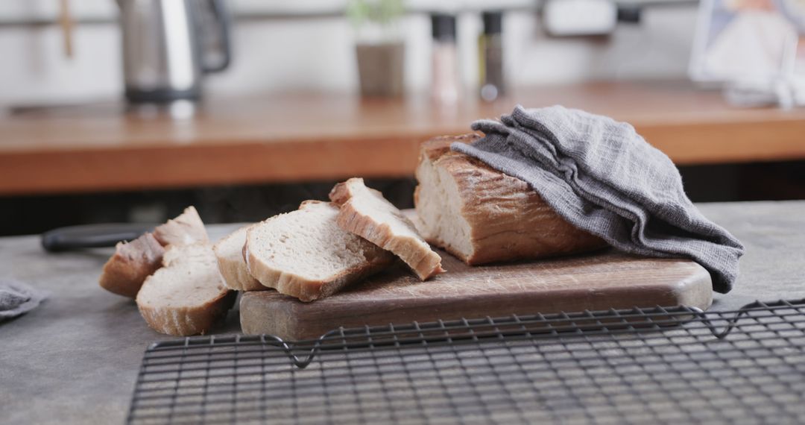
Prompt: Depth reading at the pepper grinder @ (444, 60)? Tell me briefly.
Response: Its depth is about 6.3ft.

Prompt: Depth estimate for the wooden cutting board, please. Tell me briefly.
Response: Maybe 3.2ft.

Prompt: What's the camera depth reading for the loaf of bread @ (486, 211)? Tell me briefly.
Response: Estimated at 3.4ft.

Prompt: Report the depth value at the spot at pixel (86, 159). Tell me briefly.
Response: It's roughly 5.2ft from the lens.

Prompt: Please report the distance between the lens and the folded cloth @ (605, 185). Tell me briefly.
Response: Looks like 3.5ft.

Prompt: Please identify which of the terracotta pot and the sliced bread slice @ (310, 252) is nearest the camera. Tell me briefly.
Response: The sliced bread slice is nearer the lens.

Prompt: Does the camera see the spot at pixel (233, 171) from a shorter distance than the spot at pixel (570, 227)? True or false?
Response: False

